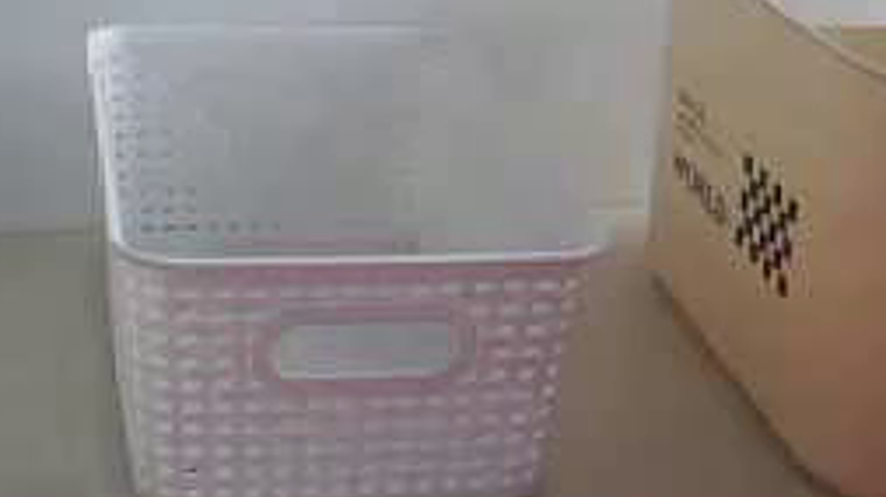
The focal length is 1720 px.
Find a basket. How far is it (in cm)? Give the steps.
Position in the image: (341, 278)
Edges: (110, 271), (579, 271)
Size in the image = 579 - 110 = 469 px
Actual size ~ 13.3 cm
Depth = focal length * actual size / size in the image = 1720 * 13.3 / 469 = 48.8 cm
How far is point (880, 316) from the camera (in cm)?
51.2
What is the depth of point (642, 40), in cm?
72.8
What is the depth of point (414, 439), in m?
0.52
